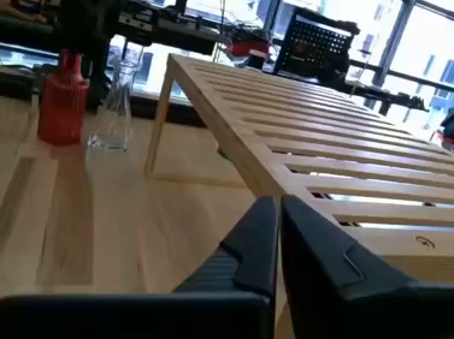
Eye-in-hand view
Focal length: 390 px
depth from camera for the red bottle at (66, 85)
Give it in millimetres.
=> 526
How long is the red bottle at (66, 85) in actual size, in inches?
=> 5.1
